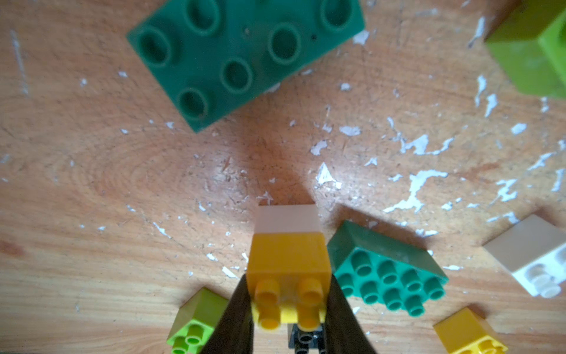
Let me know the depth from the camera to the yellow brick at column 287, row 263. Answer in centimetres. about 7.7cm
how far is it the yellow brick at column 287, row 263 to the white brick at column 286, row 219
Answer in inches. about 0.9in
